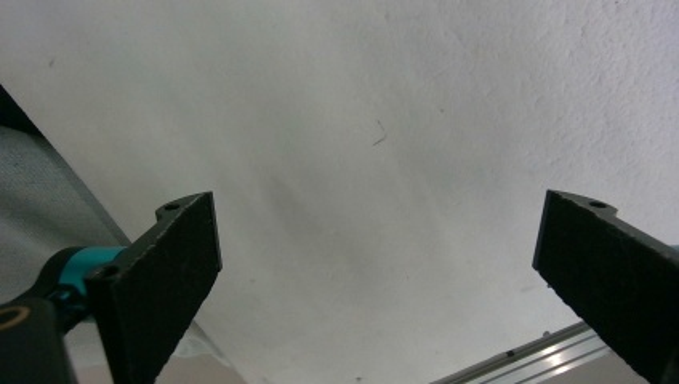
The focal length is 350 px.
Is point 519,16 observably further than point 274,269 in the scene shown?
No

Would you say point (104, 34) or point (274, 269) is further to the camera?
point (274, 269)

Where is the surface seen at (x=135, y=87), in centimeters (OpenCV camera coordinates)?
(-7.0, -3.6, 11.8)

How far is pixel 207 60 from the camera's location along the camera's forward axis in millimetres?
116

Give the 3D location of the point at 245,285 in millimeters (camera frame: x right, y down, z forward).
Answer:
(-38, 39, 143)

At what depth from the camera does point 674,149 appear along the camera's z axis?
128 mm

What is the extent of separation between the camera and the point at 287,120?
0.402ft

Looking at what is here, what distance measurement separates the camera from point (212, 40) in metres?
0.115

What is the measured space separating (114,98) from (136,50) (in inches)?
0.73

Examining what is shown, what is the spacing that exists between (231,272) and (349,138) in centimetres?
7.3

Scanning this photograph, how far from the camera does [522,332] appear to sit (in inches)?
6.03

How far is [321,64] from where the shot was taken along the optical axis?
117mm

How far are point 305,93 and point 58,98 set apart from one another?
8.5 cm

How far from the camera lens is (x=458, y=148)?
12.6 cm

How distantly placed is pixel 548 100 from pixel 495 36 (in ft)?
0.097

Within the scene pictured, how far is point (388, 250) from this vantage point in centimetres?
13.9

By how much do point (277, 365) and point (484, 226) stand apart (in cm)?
10.9

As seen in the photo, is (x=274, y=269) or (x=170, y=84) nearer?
(x=170, y=84)

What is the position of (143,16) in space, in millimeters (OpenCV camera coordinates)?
(-63, -57, 112)

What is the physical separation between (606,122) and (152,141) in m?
0.163

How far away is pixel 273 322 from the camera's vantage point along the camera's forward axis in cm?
14.9
